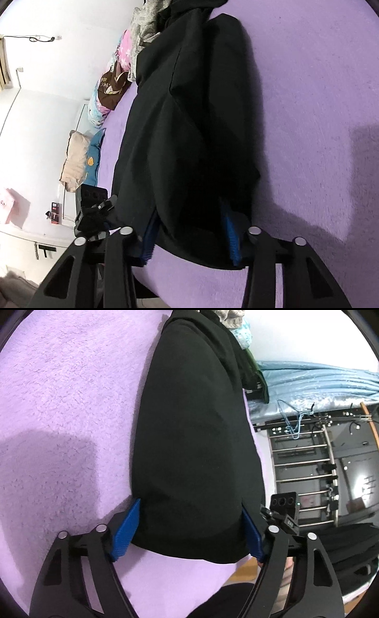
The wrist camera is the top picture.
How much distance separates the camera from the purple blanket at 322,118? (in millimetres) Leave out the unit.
81
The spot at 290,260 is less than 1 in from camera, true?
No
